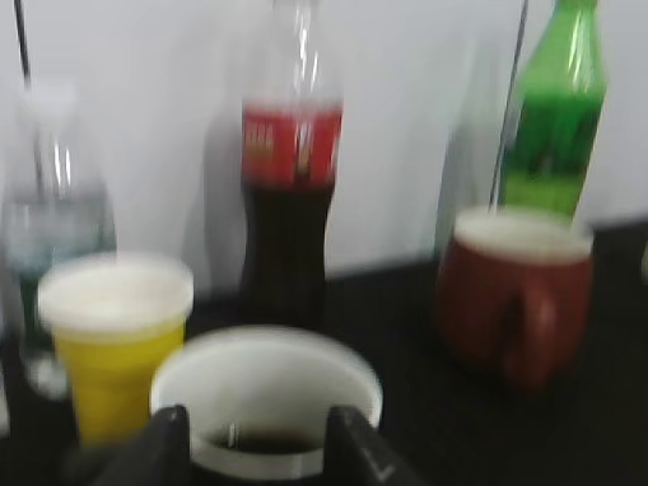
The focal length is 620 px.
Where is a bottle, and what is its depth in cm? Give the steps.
Pixel: (56, 210)
Edges: (0, 239), (115, 239)
Size in the image = 115 - 0 = 115 px
True size ≈ 6.2 cm
Distance = focal length * true size / size in the image = 620 * 6.2 / 115 = 33.4 cm
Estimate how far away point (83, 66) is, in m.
0.390
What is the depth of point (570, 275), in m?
0.355
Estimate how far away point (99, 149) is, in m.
0.411
